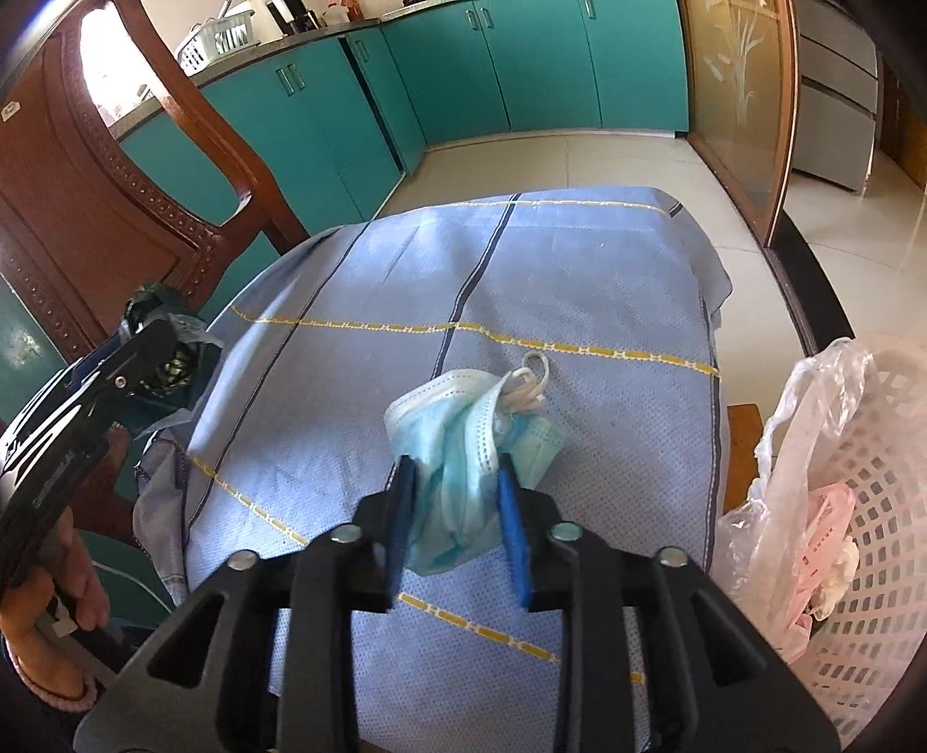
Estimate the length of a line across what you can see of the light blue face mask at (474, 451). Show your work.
True span: about 6.6 cm
Opposite edges: (459, 369), (493, 547)
Apparent span = sqrt((493 - 459)^2 + (547 - 369)^2) = 181 px
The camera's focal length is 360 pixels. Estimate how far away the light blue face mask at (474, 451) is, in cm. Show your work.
Distance = focal length * true span / apparent span = 360 * 6.6 / 181 = 13.1 cm
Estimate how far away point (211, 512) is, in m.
0.21
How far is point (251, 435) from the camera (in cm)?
23.9
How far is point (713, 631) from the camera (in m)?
0.04
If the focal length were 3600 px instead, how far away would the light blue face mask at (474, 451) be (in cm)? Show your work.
Distance = focal length * true span / apparent span = 3600 * 6.6 / 181 = 131.3 cm
